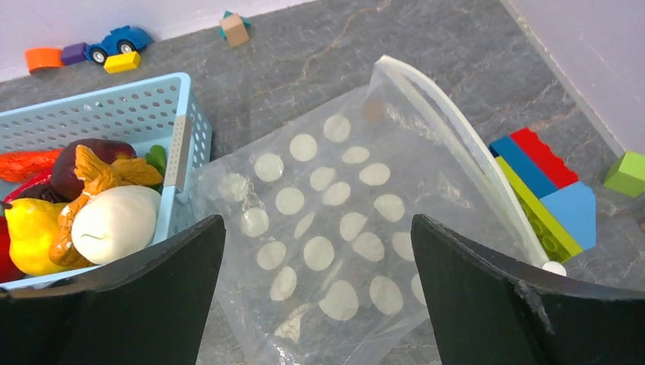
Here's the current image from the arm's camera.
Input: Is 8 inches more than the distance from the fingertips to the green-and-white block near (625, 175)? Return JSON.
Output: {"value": false}
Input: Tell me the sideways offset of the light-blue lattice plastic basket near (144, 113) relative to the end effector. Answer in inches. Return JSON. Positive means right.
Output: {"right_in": -8.1}
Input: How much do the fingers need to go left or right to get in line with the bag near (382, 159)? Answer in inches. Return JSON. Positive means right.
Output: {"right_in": 2.6}
